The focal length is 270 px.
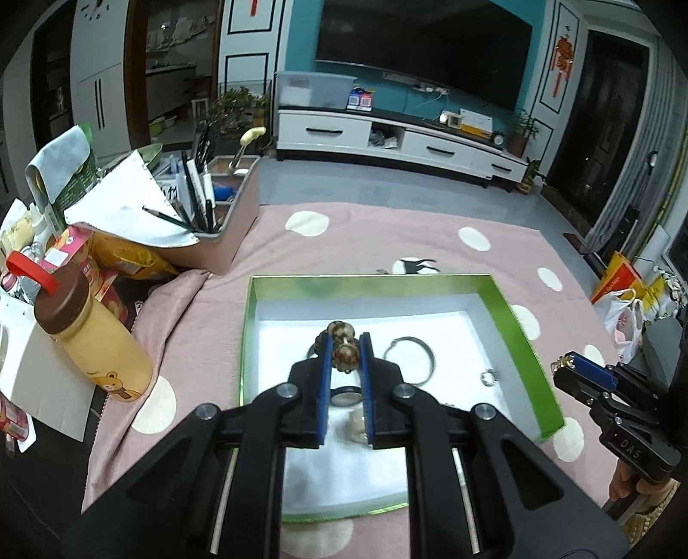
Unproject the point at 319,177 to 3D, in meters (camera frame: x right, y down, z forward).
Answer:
(-0.149, -0.590, 1.558)

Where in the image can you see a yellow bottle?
[95,344]

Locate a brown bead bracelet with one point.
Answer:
[344, 346]

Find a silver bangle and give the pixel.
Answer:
(409, 355)

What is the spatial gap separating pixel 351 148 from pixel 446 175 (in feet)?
2.565

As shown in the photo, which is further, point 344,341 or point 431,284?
point 431,284

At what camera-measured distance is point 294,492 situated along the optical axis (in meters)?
0.162

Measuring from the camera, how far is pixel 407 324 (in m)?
0.309

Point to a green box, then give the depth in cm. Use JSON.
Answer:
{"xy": [374, 281], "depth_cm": 26.2}

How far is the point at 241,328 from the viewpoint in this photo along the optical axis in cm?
27.6

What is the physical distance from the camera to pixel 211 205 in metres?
0.294

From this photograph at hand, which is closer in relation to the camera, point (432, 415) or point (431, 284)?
point (432, 415)

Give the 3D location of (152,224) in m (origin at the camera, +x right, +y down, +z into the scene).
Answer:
(-0.217, -0.055, 0.239)

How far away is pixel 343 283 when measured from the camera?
10.13 inches

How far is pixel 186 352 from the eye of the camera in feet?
0.790

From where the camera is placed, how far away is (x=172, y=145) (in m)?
1.854

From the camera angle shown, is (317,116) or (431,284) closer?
(431,284)

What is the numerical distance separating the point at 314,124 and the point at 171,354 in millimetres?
1628

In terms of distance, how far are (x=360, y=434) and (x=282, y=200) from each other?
1288 millimetres

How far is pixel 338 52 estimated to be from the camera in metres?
1.336

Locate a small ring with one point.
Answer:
[489, 377]

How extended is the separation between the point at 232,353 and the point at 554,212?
9.740 ft

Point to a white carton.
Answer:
(26,374)
